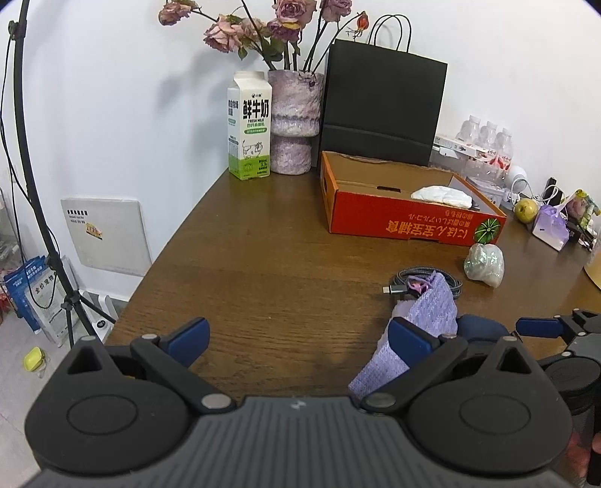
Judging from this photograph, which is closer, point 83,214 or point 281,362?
point 281,362

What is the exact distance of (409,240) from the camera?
431mm

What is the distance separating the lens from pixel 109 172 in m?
0.75

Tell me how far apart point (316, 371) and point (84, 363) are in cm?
19.7

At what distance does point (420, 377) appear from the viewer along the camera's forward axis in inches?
2.70

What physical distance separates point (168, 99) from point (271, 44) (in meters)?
0.35

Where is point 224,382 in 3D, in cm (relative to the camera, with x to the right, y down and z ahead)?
(-6.3, 11.2, 21.2)

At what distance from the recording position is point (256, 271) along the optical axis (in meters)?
0.34

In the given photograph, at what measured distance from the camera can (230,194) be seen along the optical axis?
51.5 centimetres

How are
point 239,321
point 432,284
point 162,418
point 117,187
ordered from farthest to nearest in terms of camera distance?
point 117,187, point 239,321, point 432,284, point 162,418

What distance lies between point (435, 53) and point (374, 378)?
74.1 cm

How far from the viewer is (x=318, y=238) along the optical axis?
1.351 ft

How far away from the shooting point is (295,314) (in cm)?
28.5

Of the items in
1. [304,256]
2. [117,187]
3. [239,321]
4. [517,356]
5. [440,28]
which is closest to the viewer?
[517,356]

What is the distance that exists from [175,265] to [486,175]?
30.72 inches

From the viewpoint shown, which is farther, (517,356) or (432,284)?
(432,284)

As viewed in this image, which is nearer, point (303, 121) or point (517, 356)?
point (517, 356)

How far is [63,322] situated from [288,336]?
130.9 centimetres

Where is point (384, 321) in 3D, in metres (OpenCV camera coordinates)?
(0.092, 0.078, 0.285)

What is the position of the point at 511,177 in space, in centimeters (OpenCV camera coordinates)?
(61.3, -20.9, 61.6)

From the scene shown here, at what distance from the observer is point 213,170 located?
0.74 m

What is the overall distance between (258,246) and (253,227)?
0.05 metres

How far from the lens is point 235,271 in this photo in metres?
0.33
